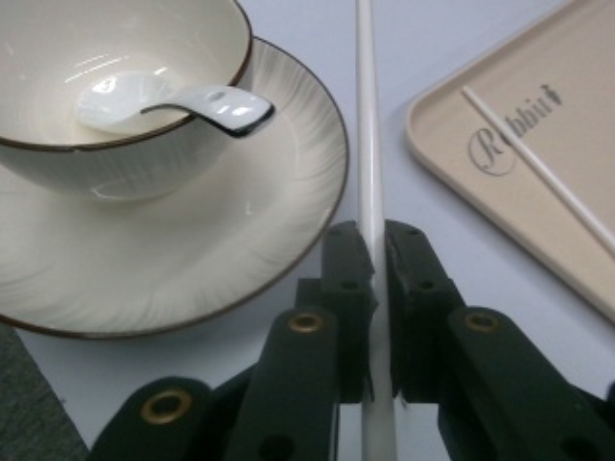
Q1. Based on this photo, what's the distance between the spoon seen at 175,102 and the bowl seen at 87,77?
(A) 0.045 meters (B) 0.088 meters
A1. (B) 0.088 meters

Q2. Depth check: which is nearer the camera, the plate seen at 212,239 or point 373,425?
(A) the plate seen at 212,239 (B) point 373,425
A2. (B) point 373,425

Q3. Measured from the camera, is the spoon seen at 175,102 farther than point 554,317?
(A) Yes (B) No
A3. (B) No

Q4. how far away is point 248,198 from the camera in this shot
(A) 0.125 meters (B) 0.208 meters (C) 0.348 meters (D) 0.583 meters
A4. (B) 0.208 meters

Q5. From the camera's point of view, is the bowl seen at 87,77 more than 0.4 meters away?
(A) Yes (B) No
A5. (B) No

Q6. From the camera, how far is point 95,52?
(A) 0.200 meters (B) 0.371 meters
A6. (A) 0.200 meters

